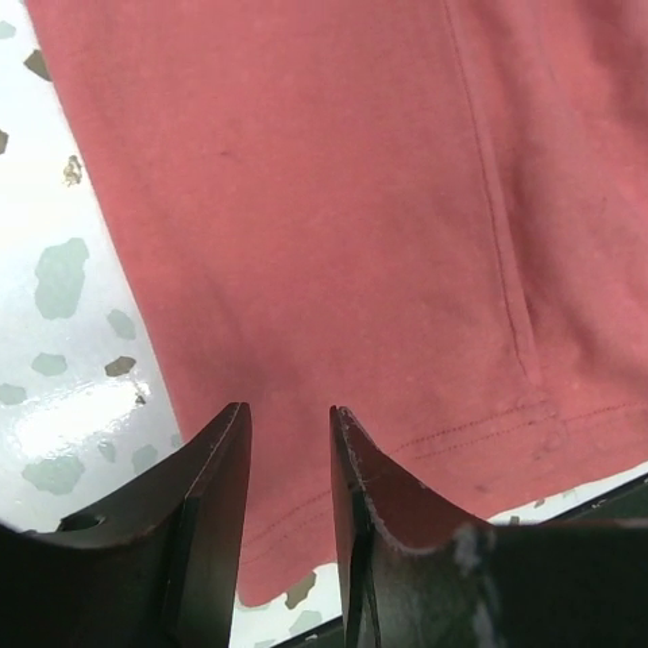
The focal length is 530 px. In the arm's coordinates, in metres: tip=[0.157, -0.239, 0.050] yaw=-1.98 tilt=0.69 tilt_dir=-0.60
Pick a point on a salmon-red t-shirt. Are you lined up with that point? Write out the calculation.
Salmon-red t-shirt: pixel (448, 219)
Going straight down, the gripper lands at: (275, 376)
Gap right in the picture: about 0.063 m
Gap up in the picture: about 0.057 m
Picture right, in the arm's axes = (cos(yaw), sin(yaw)) = (cos(-1.98), sin(-1.98)) = (-0.398, -0.917)
Picture up, in the arm's axes = (-sin(yaw), cos(yaw)) = (0.917, -0.398)
Move = gap right * picture right + gap up * picture up = 0.063 * (-0.398, -0.917) + 0.057 * (0.917, -0.398) = (0.027, -0.080) m
New position = tip + move = (0.157, -0.239) + (0.027, -0.080) = (0.184, -0.319) m
Length of the move = sqrt(0.027^2 + (-0.080)^2) = 0.084 m
Lined up (within 0.02 m)? 0.084 >= 0.02, so no
